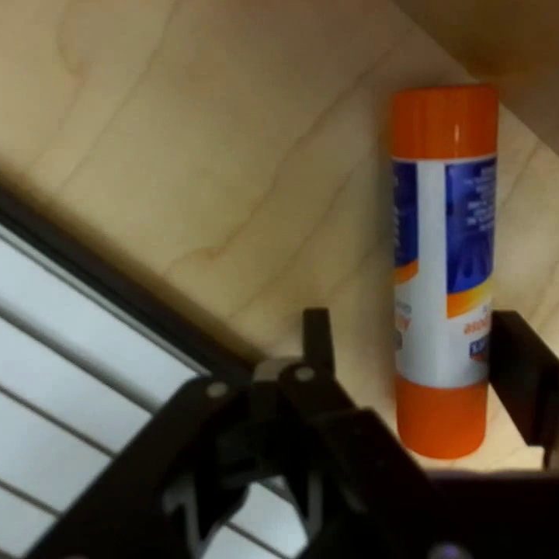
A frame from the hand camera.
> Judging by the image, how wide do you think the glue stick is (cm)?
2.6
